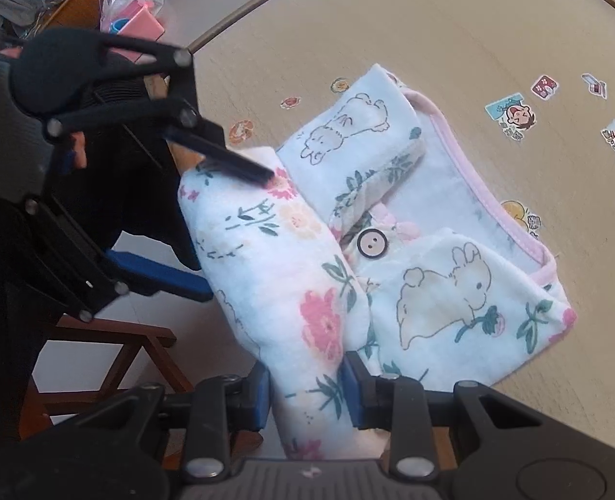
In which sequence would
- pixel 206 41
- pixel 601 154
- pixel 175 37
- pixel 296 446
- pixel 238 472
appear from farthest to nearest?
pixel 175 37
pixel 206 41
pixel 601 154
pixel 296 446
pixel 238 472

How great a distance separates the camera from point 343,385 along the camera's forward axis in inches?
4.94

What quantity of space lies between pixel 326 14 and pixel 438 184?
17.2 centimetres

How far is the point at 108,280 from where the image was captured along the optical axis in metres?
0.16

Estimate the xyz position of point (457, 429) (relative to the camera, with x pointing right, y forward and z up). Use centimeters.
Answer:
(3.7, 7.5, -4.4)

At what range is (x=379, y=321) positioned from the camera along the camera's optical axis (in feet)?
0.52

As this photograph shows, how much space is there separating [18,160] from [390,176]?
7.21 inches

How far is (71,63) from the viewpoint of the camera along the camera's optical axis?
11.6cm

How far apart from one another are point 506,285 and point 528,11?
0.687 feet

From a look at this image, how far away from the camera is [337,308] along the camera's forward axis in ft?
0.45

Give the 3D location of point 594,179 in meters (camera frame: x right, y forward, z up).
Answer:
(0.156, 0.147, 0.042)

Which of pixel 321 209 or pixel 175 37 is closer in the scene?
pixel 321 209

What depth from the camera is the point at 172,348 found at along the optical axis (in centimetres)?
73.6

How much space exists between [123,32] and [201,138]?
1233 mm

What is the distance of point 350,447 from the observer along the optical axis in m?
0.12

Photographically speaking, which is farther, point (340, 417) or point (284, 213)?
point (284, 213)

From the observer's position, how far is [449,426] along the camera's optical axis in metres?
0.08

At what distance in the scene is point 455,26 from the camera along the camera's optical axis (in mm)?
198

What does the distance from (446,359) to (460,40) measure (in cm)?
19.9

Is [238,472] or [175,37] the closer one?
[238,472]

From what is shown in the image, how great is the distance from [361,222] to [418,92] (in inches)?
3.64

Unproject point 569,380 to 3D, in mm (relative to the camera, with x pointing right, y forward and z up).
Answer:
(128, 131, -61)

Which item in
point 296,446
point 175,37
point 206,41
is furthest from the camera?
point 175,37
